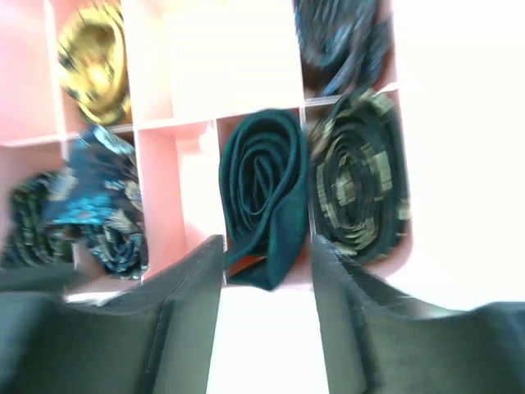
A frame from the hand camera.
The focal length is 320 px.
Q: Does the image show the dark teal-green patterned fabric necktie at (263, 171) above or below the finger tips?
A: Above.
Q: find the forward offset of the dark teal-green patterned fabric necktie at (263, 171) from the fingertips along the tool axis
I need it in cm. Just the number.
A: 7.7
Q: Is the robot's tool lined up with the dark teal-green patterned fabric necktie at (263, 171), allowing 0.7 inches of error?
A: No.
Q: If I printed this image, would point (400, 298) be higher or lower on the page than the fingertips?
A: Lower.
